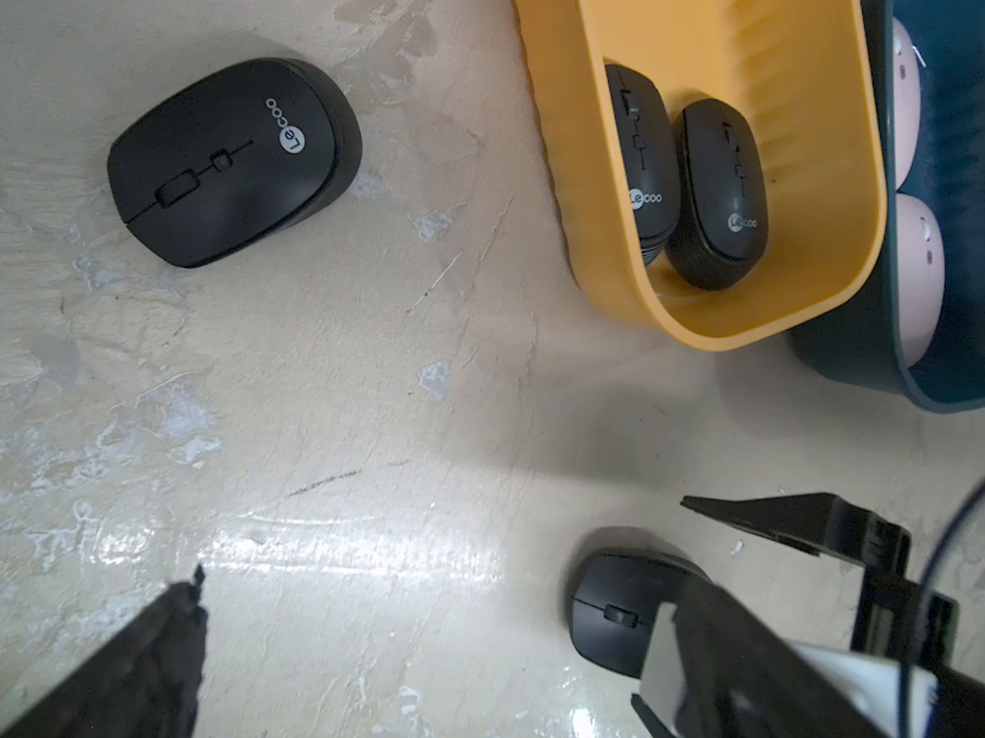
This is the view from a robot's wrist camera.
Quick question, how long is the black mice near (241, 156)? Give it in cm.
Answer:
9.5
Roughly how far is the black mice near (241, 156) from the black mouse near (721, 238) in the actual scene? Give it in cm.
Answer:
23.2
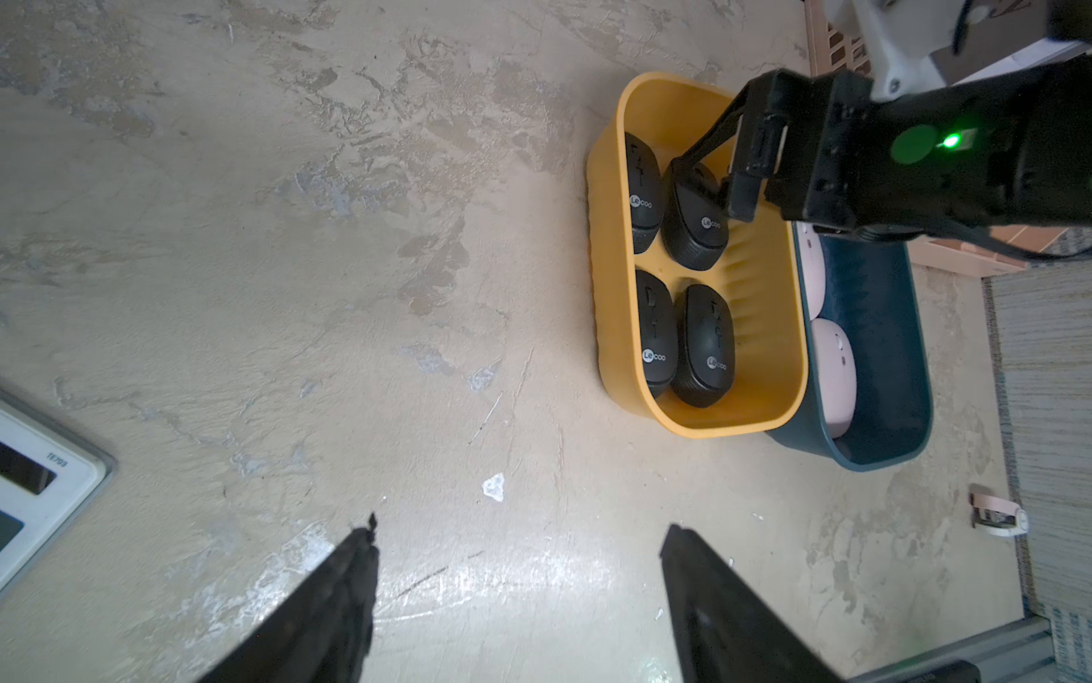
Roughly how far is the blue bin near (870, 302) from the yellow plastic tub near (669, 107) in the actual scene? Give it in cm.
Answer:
28.6
